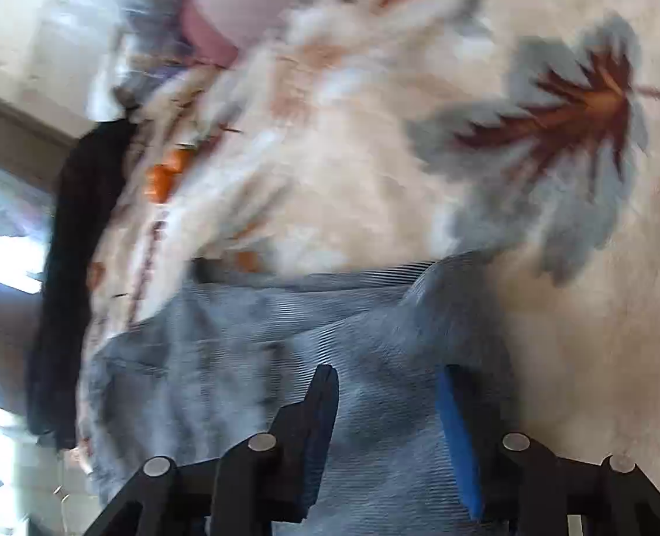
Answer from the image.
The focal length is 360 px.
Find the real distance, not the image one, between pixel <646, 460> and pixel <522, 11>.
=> Roughly 24.4 centimetres in a straight line.
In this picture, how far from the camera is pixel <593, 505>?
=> Its depth is about 5.1 centimetres.
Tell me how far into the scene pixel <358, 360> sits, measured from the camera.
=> 13.7 centimetres or so.
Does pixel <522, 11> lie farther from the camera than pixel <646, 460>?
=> Yes.
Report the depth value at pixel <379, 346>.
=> About 13.3 centimetres.
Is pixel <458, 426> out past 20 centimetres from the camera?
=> No.
